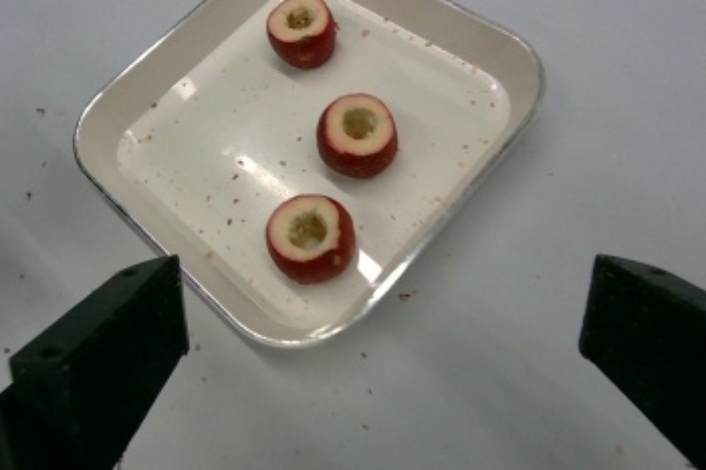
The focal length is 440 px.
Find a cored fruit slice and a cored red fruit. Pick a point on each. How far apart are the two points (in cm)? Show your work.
Cored fruit slice: at (309, 226), depth ≈ 15.3 cm
Cored red fruit: at (299, 23), depth ≈ 18.7 cm
Offset in the image plane ≈ 8.9 cm
Depth offset = 18.7 - 15.3 = 3.4 cm
Straight-line distance = √(offset in the image plane² + depth offset²) = √(8.9² + 3.4²) = 9.5 cm
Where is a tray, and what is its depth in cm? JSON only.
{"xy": [196, 130], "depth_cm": 19.3}
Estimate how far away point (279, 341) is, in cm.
13.9
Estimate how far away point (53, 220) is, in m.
0.190
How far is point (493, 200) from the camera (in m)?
0.166
